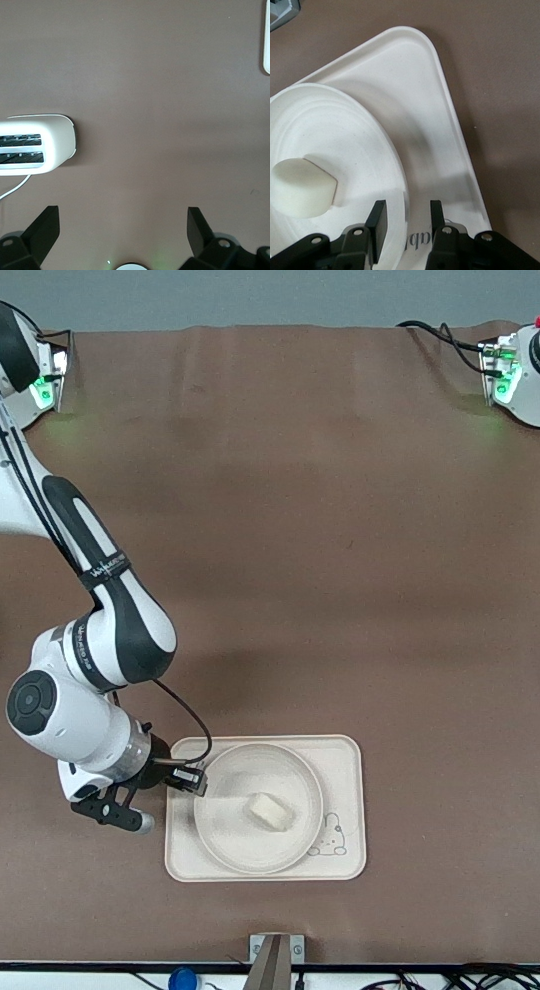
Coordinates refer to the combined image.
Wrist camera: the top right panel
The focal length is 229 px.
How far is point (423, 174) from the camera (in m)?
0.19
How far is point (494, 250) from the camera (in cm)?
9.9
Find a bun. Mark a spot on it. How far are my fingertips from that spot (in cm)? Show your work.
Where the fingertips would meet: pixel (407, 212), depth ≈ 16.4 cm
Bun: pixel (300, 187), depth ≈ 19.6 cm
Ahead = object depth − fingertip depth = 19.6 − 16.4 = 3.2 cm
Right of the fingertips ≈ -9.5 cm
Down from the fingertips ≈ -0.9 cm
Distance = √(ahead² + right² + down²) = √(3.2² + (-9.5)² + (-0.9)²) = 10.1 cm
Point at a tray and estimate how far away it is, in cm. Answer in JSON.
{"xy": [409, 82], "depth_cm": 18.4}
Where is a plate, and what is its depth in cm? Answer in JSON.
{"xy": [321, 123], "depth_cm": 22.3}
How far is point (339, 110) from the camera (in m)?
0.21
